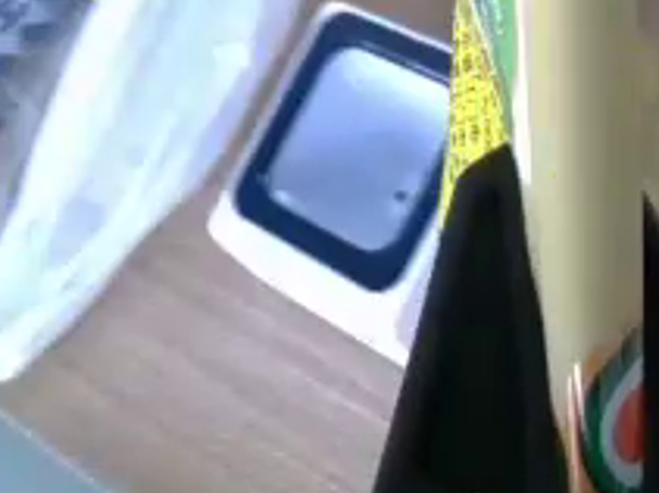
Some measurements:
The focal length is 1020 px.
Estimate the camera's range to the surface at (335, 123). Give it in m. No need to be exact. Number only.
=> 0.39
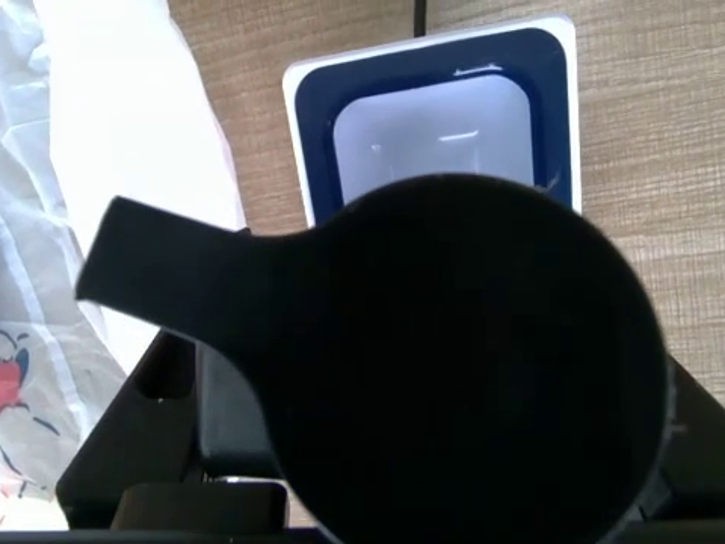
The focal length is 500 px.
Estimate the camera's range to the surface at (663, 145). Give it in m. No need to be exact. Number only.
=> 0.21
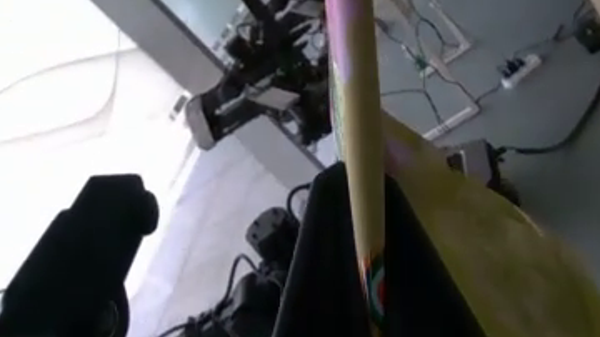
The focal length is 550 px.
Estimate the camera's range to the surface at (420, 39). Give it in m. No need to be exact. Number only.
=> 2.89
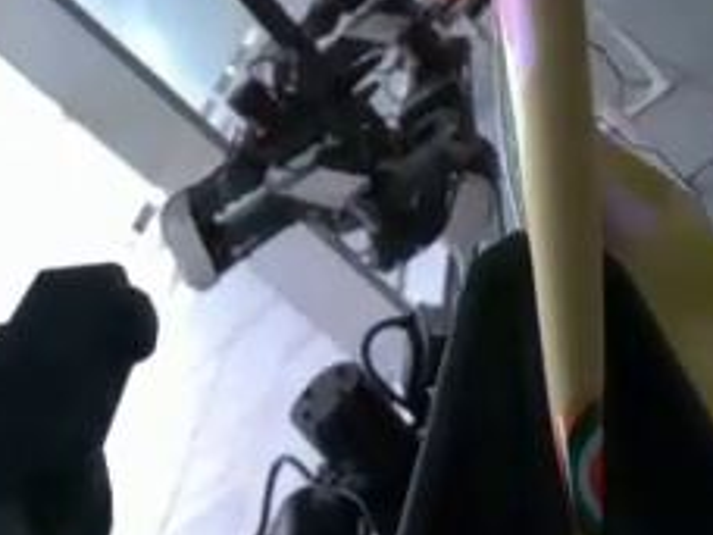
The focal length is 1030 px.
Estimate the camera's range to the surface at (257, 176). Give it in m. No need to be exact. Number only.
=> 1.62
